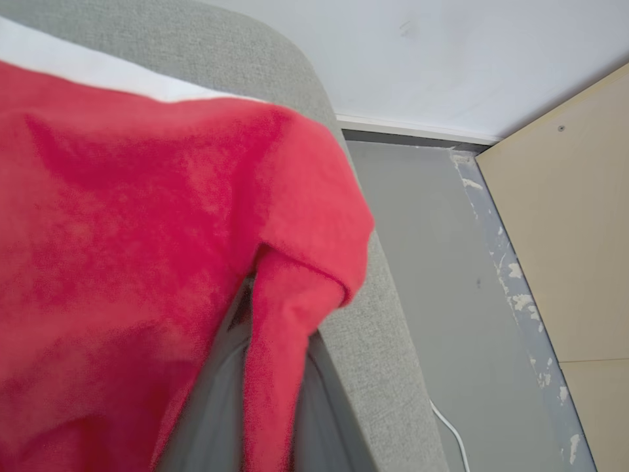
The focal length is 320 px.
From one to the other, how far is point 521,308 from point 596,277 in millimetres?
170

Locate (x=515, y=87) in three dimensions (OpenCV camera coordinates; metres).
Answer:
(0.443, -0.329, 0.756)

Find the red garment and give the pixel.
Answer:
(50, 261)

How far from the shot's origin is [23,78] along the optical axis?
140mm

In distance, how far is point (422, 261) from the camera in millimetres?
776

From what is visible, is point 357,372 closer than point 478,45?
Yes

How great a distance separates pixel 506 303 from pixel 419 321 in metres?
0.287

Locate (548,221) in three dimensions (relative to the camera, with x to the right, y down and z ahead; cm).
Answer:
(58.8, -3.7, 88.0)

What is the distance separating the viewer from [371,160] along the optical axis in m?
0.809

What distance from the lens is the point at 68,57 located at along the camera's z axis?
0.530ft

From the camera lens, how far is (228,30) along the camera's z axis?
0.784 feet

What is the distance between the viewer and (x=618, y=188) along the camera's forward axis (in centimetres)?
75.9

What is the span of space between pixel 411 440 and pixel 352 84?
0.589 meters

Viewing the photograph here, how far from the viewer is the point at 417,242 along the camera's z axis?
0.788 meters

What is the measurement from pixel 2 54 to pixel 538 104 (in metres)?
1.036

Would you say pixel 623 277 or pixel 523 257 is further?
pixel 523 257

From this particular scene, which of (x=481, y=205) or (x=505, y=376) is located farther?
(x=481, y=205)

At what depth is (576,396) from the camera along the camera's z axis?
2.780 ft
